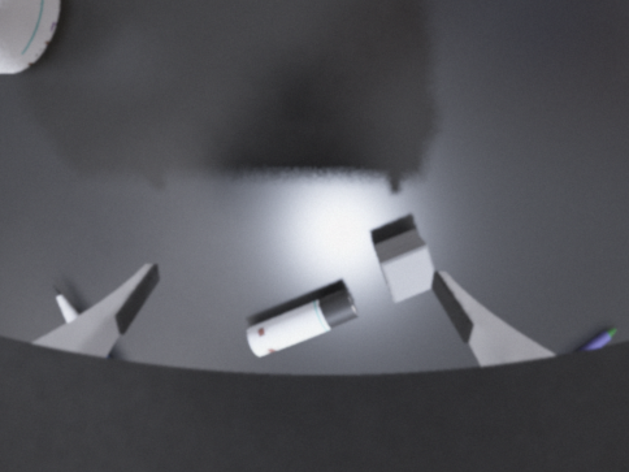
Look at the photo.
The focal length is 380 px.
Operator: How much further from the camera does point 330,354 appear to be than point 402,130?
Robot: Estimated 0.038 meters.
Operator: Checking: how far is the cube near 404,264 from my camera right now?
Robot: I'd estimate 0.148 meters.
Operator: What's the distance to point 398,298 from the camera position?
Robot: 0.153 meters.
Operator: What's the depth to the battery near 303,323?
Robot: 0.164 meters.
Operator: Tell me: point 225,82 or point 497,207, which is nearer the camera?
Robot: Should be point 225,82.
Operator: Depth estimate for point 224,98, please.
Robot: Looks like 0.141 meters.
Operator: Judge whether point 87,16 lies more than 0.3 meters away from the camera.
Robot: No.
Operator: need distance the cube near 404,264 to point 398,298
Robot: That's roughly 0.016 meters.
